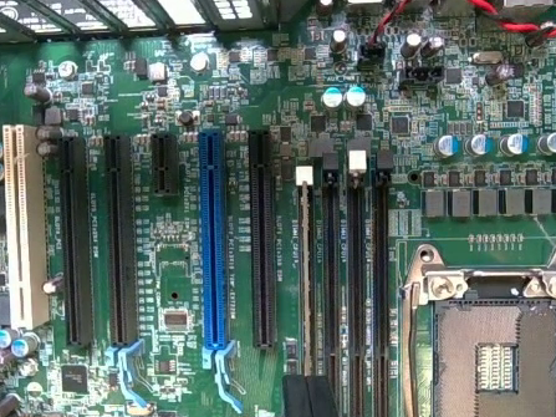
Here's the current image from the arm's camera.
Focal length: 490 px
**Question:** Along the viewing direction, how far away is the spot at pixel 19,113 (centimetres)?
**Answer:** The spot at pixel 19,113 sits about 21.3 cm away.

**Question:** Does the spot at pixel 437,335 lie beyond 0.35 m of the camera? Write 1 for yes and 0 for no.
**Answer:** 0

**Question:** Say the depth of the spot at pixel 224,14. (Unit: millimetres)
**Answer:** Close to 188 mm.

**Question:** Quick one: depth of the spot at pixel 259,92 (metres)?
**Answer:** Its depth is about 0.207 m.

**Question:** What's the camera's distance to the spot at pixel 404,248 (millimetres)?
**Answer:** Estimated at 205 mm.

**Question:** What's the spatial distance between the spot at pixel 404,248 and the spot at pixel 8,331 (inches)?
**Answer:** Approximately 6.9 in.

